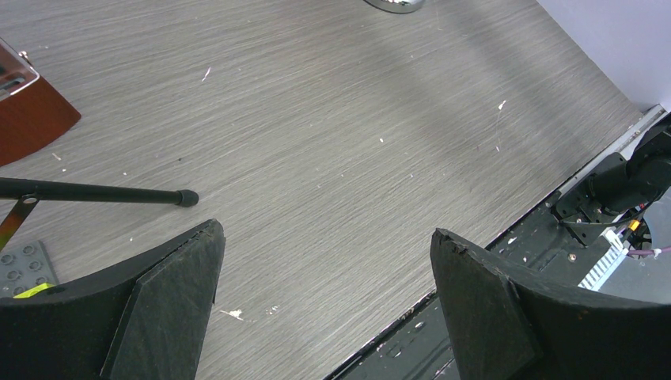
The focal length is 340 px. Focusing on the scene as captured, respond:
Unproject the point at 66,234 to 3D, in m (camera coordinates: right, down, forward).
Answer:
(-0.259, 0.042, 0.325)

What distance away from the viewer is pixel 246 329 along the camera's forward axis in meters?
0.33

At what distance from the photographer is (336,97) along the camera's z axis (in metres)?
0.47

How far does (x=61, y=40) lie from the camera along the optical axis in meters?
0.40

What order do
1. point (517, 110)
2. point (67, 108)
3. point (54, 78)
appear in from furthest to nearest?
1. point (517, 110)
2. point (54, 78)
3. point (67, 108)

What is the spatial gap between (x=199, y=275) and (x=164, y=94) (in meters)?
0.36

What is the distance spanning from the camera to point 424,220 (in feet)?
1.41

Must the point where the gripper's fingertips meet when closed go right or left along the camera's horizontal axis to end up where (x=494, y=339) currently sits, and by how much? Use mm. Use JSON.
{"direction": "right", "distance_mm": 46}

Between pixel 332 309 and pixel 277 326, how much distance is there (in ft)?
0.20

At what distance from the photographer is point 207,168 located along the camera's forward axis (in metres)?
0.39

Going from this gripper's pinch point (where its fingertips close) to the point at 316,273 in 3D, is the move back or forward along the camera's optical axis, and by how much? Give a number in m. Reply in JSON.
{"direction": "forward", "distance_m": 0.222}

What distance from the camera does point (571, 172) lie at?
1.736ft

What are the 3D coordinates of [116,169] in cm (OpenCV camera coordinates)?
(-23.2, -2.3, 36.0)

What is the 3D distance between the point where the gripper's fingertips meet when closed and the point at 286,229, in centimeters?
23.9

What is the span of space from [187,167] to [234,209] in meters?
0.07

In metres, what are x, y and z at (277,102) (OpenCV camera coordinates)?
(-0.075, -0.115, 0.442)

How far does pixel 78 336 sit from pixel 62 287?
2.3 cm

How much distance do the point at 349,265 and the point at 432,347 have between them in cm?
12.6

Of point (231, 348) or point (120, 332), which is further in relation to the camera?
point (231, 348)

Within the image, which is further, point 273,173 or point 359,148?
point 359,148

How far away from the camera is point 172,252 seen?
0.344 ft

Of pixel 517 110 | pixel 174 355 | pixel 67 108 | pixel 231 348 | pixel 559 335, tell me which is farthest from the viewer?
pixel 517 110

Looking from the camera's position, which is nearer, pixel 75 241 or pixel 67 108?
pixel 75 241

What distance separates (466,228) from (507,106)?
241mm

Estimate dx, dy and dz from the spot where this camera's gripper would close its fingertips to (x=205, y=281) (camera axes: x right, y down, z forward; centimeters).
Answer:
(-4.4, 1.5, -2.5)

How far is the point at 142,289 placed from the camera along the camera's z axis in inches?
3.27

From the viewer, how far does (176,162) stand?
37.9 cm
